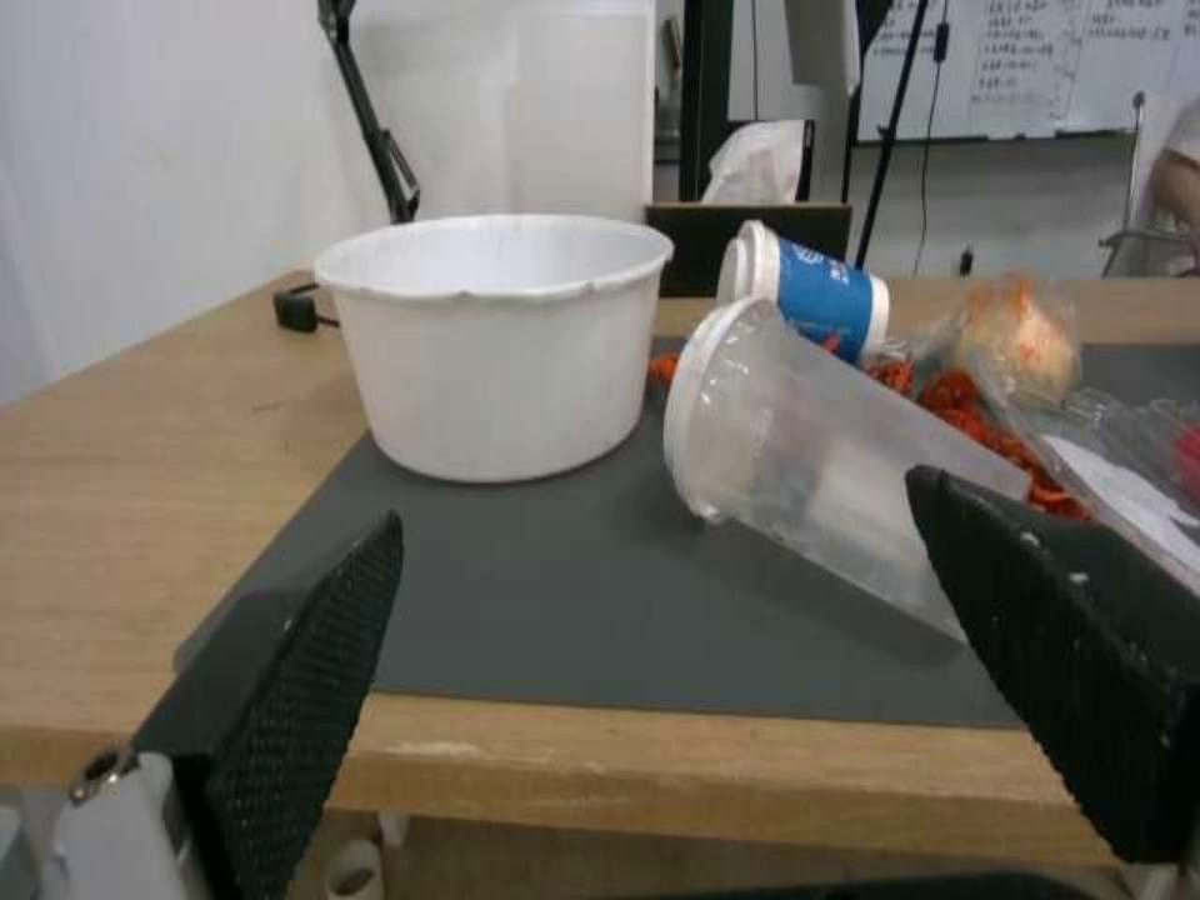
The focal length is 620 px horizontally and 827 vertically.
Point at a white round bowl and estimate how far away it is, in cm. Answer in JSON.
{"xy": [501, 339], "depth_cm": 31.4}
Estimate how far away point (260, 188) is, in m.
0.799
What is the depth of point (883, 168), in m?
1.490
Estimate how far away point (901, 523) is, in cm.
23.8
